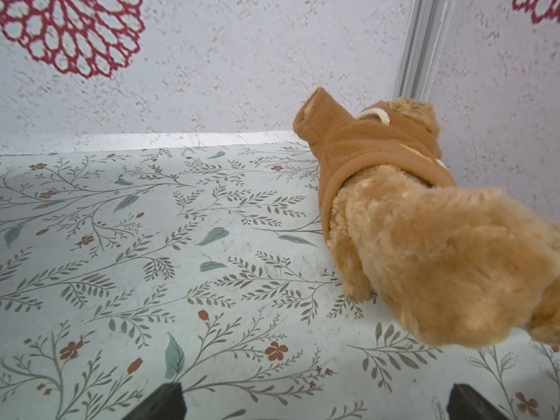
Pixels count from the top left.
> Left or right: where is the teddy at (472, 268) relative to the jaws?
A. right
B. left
A
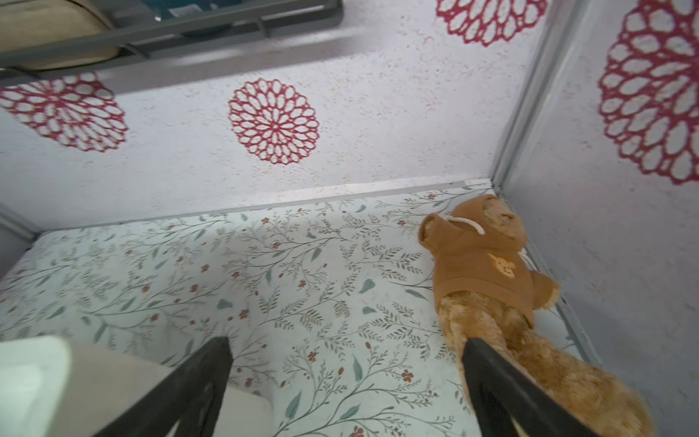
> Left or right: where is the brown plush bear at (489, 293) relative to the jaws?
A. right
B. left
A
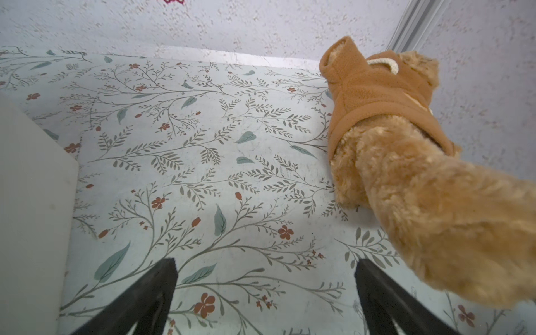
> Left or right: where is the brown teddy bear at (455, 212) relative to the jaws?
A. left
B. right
B
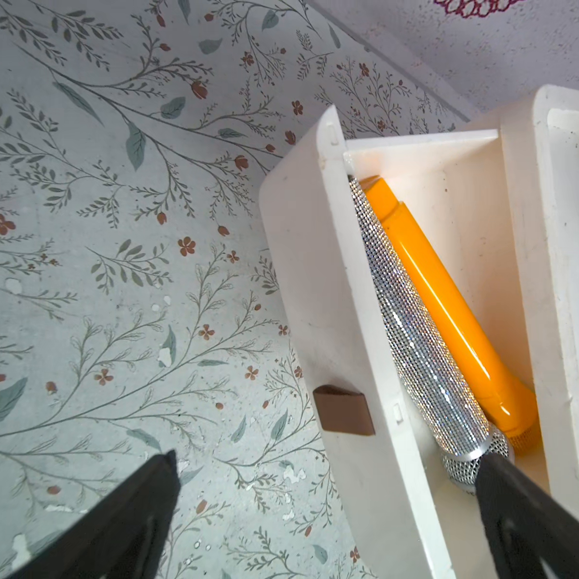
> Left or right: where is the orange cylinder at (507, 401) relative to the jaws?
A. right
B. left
A
